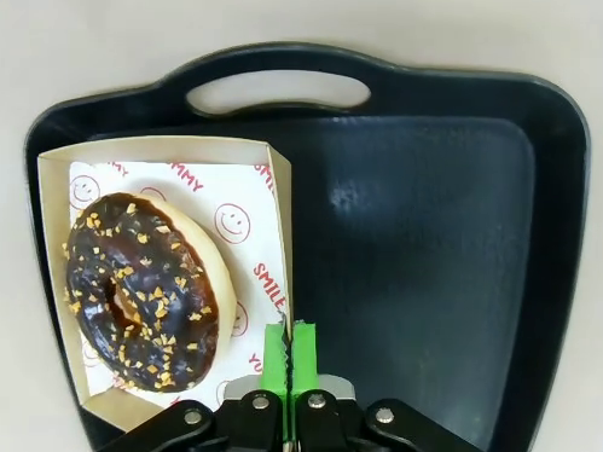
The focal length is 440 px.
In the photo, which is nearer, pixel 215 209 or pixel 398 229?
pixel 215 209

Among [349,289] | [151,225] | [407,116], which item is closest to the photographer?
[151,225]

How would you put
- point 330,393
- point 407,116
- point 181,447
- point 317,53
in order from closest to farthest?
point 181,447 < point 330,393 < point 317,53 < point 407,116

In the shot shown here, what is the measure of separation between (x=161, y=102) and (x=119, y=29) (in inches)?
2.25

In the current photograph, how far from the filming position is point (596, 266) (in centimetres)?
19.7

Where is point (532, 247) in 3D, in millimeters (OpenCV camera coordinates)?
(115, 10, 197)

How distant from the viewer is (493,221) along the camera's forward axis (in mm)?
199

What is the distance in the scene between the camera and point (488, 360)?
21.8cm

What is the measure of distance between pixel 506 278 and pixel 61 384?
0.309 m

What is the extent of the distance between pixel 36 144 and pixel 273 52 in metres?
0.141

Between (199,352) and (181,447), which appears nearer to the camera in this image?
(181,447)

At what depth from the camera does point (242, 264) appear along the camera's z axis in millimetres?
154

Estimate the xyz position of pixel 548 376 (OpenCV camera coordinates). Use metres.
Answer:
(0.126, 0.076, 0.191)

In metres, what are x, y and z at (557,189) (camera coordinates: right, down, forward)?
(0.118, -0.017, 0.179)

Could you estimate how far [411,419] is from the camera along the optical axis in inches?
3.62

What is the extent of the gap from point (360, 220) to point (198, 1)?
0.446 feet

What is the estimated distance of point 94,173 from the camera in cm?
17.2

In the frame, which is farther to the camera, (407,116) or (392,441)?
(407,116)

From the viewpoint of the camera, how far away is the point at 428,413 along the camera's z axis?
23.1cm

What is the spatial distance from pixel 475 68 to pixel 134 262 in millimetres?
168

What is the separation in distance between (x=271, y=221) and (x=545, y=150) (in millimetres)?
132

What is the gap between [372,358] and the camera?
0.227 metres

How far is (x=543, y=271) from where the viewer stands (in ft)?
0.631
